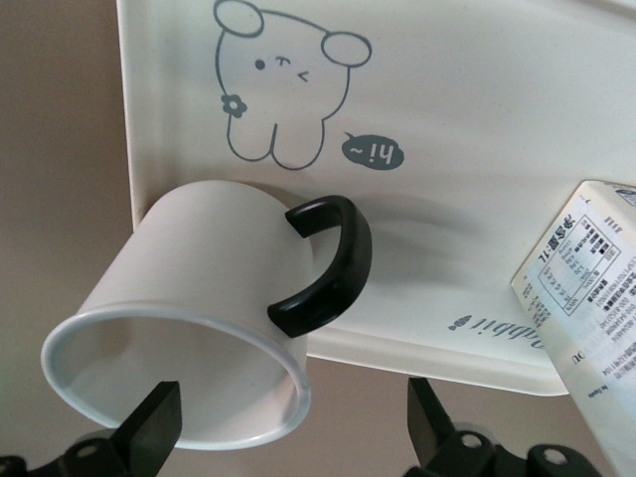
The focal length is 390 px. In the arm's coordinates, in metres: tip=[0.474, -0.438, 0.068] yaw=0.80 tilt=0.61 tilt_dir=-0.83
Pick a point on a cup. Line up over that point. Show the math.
Cup: pixel (208, 248)
Going straight down, the gripper lands at: (297, 388)
Error right in the picture: about -0.032 m
Error up in the picture: about 0.061 m
Picture right, in the arm's axes = (cos(yaw), sin(yaw)) = (cos(0.80), sin(0.80)) = (0.697, 0.717)
Picture up, in the arm's axes = (-sin(yaw), cos(yaw)) = (-0.717, 0.697)
Move = error right * picture right + error up * picture up = -0.032 * (0.697, 0.717) + 0.061 * (-0.717, 0.697) = (-0.066, 0.020) m
Goal = tip + move = (0.474, -0.438) + (-0.066, 0.020) = (0.408, -0.418) m
Distance to move = sqrt((-0.066)^2 + 0.020^2) = 0.069 m
Lined up already (within 0.02 m)? 0.069 >= 0.02, so no
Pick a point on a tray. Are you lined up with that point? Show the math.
Tray: pixel (478, 119)
Going straight down, the gripper lands at: (297, 388)
Error right in the picture: about 0.074 m
Error up in the picture: about 0.089 m
Picture right, in the arm's axes = (cos(yaw), sin(yaw)) = (cos(0.80), sin(0.80)) = (0.697, 0.717)
Picture up, in the arm's axes = (-sin(yaw), cos(yaw)) = (-0.717, 0.697)
Move = error right * picture right + error up * picture up = 0.074 * (0.697, 0.717) + 0.089 * (-0.717, 0.697) = (-0.012, 0.115) m
Goal = tip + move = (0.474, -0.438) + (-0.012, 0.115) = (0.462, -0.323) m
Distance to move = sqrt((-0.012)^2 + 0.115^2) = 0.116 m
Lined up (within 0.02 m)? 0.116 >= 0.02, so no
